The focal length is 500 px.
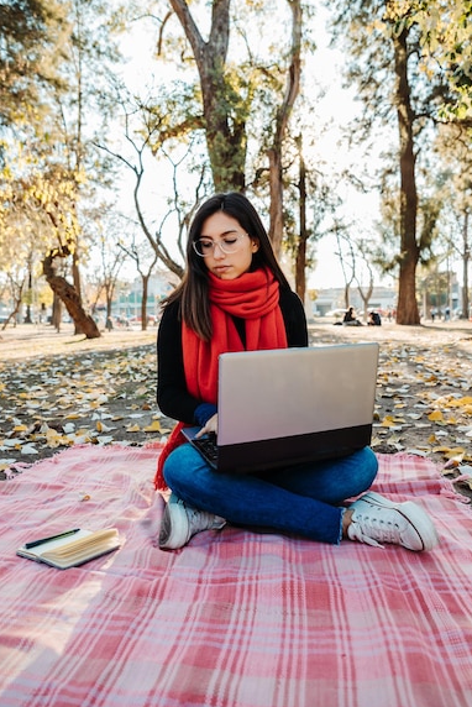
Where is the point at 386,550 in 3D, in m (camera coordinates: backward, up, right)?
(-1.89, -0.74, 0.56)

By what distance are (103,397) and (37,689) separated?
14.2 feet

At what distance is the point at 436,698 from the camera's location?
3.95 feet

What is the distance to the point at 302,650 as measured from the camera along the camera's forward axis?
1.39 m

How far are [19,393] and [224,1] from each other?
9.34 metres

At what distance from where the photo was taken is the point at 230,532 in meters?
2.08

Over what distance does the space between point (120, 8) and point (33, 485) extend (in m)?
14.8

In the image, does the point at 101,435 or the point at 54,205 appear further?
the point at 54,205

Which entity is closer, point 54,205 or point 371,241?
point 54,205

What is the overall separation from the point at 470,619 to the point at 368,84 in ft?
50.8

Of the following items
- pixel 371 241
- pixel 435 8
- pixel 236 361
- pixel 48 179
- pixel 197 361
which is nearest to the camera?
pixel 236 361

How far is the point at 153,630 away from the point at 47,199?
9066 millimetres

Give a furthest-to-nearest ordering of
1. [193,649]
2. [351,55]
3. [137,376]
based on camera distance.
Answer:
[351,55]
[137,376]
[193,649]

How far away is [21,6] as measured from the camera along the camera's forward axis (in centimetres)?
1179

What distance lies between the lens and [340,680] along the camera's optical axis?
1285 mm

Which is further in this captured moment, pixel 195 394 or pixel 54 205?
pixel 54 205

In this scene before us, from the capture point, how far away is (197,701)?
1.23 metres

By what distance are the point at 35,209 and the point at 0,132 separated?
10.1ft

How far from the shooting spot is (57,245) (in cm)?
1320

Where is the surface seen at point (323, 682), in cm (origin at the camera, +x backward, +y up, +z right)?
(-128, -84, 22)

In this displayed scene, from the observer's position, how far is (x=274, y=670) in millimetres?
1325

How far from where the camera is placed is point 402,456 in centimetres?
309

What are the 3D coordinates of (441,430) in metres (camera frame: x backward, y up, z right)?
(-3.78, -0.58, 1.54)
